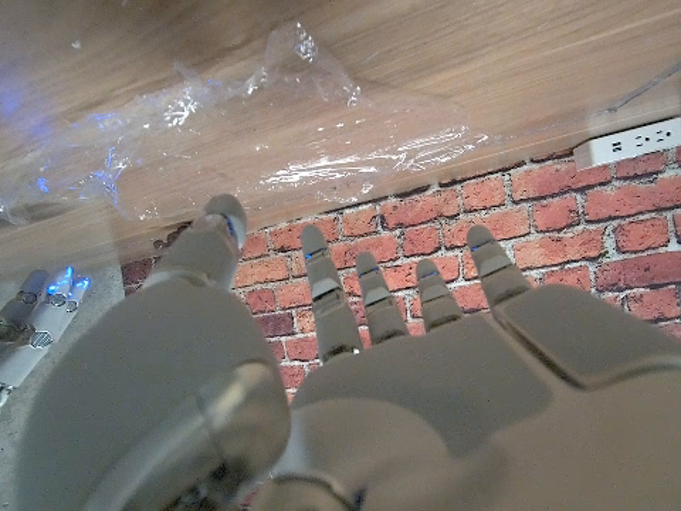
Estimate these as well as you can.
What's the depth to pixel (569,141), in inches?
About 22.3 in from the camera.

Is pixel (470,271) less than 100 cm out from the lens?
Yep

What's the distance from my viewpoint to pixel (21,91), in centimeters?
Maybe 14.1 cm.

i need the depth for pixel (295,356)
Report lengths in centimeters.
About 83.6 cm.

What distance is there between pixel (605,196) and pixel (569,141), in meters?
~0.169 m

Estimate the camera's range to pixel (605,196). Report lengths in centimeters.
That's 64.0 cm.

